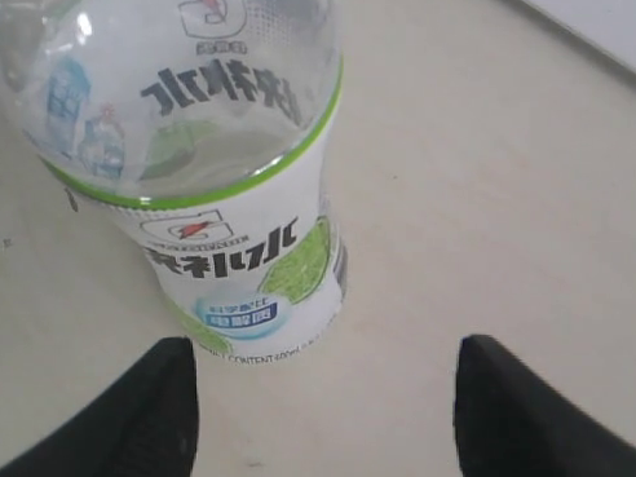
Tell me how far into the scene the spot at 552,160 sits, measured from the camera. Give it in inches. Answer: 11.0 in
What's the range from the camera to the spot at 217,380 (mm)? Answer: 251 mm
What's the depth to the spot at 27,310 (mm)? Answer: 266 mm
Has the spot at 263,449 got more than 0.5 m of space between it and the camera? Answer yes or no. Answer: no
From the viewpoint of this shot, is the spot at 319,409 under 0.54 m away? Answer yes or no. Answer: yes
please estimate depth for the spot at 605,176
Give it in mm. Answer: 272 mm
